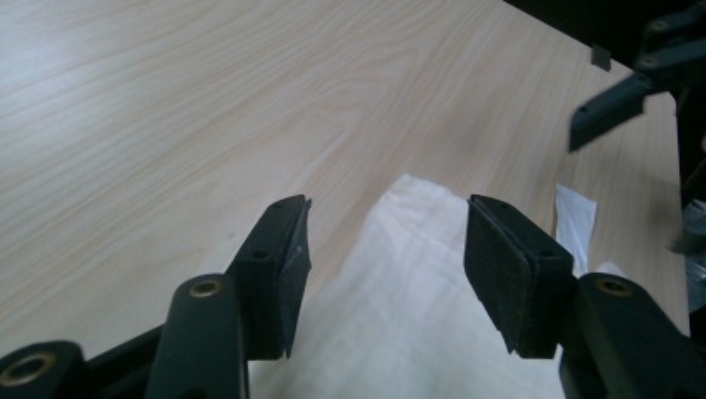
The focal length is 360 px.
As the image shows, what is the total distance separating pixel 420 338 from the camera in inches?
6.36

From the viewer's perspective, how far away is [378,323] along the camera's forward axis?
6.33 inches

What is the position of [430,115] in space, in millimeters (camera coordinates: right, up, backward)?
(55, 60, -258)

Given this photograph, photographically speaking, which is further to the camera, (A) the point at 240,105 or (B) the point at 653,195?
(B) the point at 653,195

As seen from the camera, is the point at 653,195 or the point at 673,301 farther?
the point at 653,195

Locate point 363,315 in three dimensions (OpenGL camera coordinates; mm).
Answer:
(5, -51, -161)

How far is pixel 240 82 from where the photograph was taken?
230mm

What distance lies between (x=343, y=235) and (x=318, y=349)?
0.188ft

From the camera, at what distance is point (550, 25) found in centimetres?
41.3

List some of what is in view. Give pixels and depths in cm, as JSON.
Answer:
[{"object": "cloth", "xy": [400, 316], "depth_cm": 16.5}]

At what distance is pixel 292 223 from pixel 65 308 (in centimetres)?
11.3

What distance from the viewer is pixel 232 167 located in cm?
19.1

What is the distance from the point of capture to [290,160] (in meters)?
0.203

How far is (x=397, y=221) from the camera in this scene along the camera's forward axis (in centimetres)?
19.5

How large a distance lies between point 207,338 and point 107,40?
0.244m

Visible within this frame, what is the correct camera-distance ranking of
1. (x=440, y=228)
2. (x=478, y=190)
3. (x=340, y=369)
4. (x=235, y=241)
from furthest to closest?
(x=478, y=190)
(x=440, y=228)
(x=235, y=241)
(x=340, y=369)

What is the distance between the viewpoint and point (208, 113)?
0.683ft

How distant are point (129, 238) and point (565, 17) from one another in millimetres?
551
